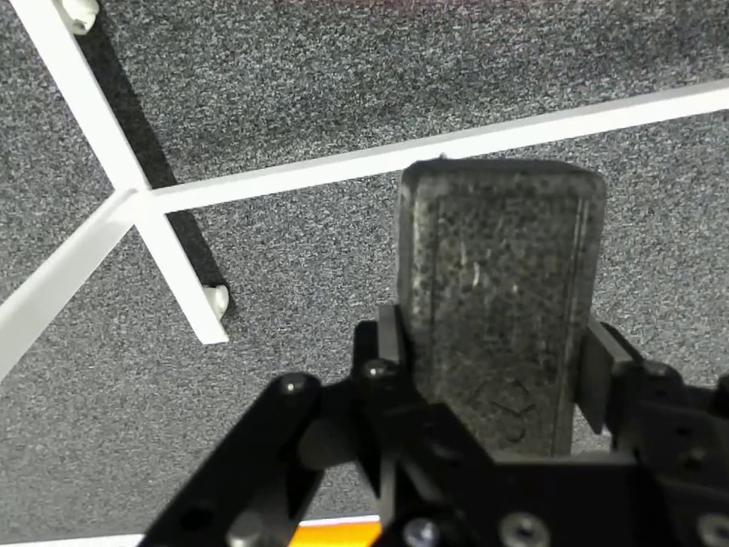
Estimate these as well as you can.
<question>i need the depth for the spot at pixel (288, 364)
A: 1.31m
B: 0.92m</question>
<answer>A</answer>
<question>what is distance of the spot at pixel (180, 409) to the camera
A: 1.43m
B: 2.57m</question>
<answer>A</answer>
<question>depth from camera for the spot at pixel (106, 473)
A: 0.55m
B: 1.62m
C: 0.94m
D: 2.80m</question>
<answer>B</answer>
